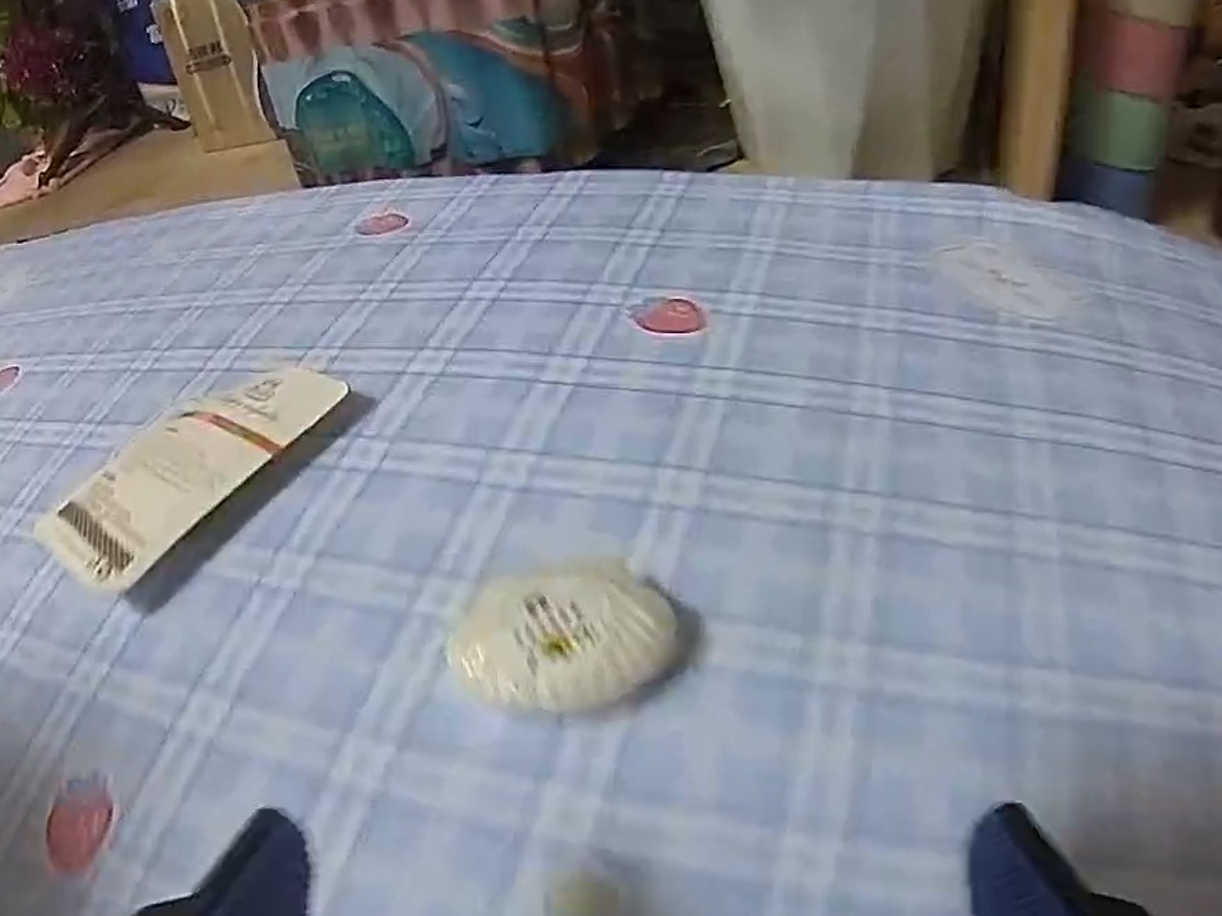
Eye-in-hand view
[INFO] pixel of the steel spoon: Not in view.
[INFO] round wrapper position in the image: <568, 637>
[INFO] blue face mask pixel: No blue face mask visible.
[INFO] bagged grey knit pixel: Not found.
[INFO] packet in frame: Y.
